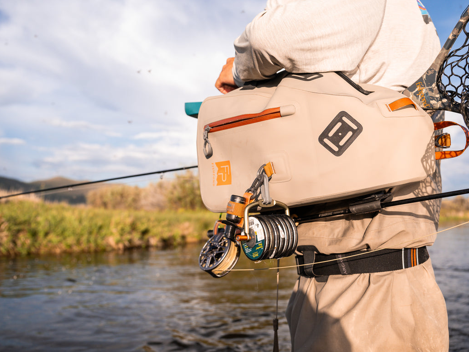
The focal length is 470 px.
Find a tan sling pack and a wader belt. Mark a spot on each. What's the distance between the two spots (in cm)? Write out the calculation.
Tan sling pack: pixel (311, 140), depth ≈ 92.8 cm
Wader belt: pixel (359, 262), depth ≈ 102.0 cm
Offset in the image plane ≈ 28.9 cm
Depth offset = 102.0 - 92.8 = 9.2 cm
Total distance = sqrt(offset in the image plane^2 + depth offset^2) = sqrt(28.9^2 + 9.2^2) = 30.3 cm
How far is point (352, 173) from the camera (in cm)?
89.6
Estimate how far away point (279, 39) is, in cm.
92.3
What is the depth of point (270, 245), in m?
0.948
